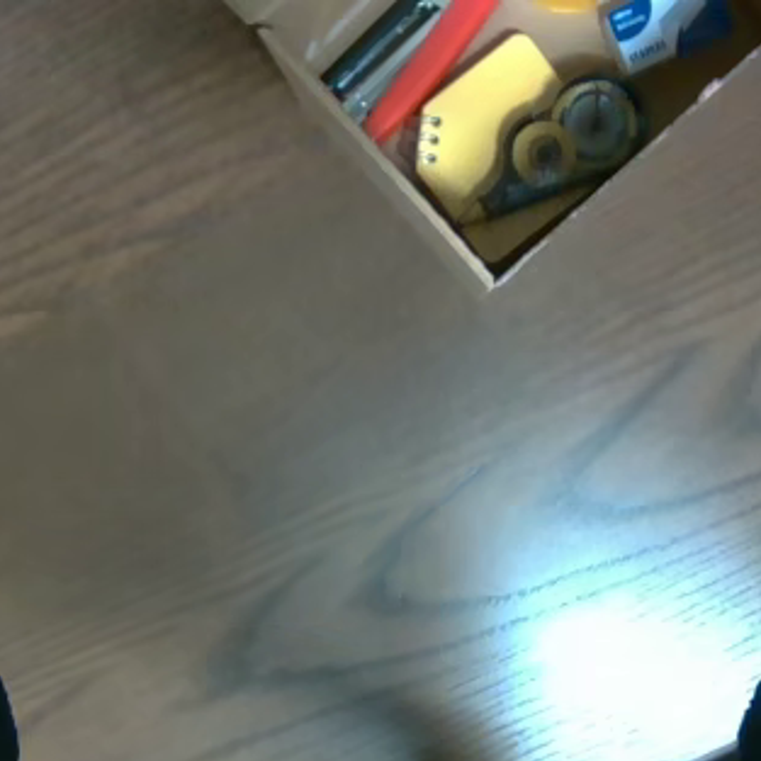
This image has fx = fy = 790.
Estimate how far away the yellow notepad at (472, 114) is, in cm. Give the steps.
Actual span ≈ 3.7 cm
Edge pixels: (440, 92), (503, 137)
Span in the image = sqrt((503 - 440)^2 + (137 - 92)^2) = 77 px
Distance = focal length * actual span / span in the image = 790 * 3.7 / 77 = 38.0 cm
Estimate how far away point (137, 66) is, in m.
0.40
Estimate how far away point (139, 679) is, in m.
0.44
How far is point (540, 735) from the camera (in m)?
0.42
